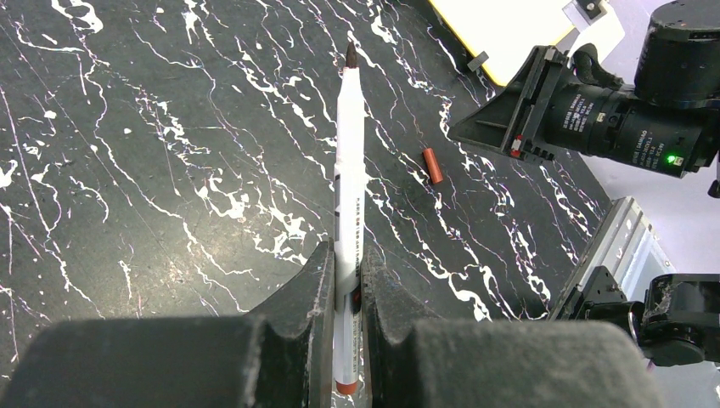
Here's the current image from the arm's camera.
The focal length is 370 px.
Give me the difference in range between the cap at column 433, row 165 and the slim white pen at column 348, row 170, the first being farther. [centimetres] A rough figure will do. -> 31 cm.
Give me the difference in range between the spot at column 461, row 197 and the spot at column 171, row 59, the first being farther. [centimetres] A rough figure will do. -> 12 cm.
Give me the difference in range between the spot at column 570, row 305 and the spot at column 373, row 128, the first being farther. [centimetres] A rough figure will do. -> 7 cm.
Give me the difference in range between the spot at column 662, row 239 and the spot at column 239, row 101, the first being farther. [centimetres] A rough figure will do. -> 30 cm.
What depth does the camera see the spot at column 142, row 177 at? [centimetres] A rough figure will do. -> 28 cm.
